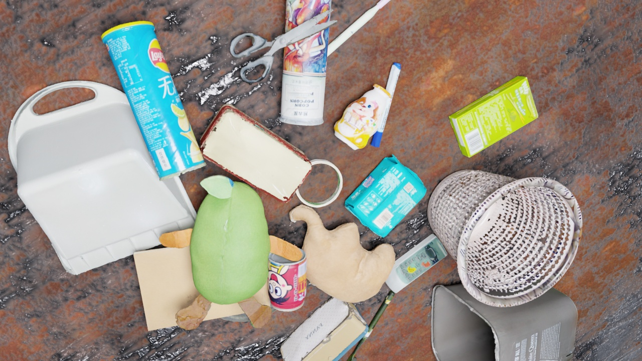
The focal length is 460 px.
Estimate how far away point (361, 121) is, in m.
0.73
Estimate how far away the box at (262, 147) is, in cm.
72.7
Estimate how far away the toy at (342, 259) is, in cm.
82.9
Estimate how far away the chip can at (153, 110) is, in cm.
64.7
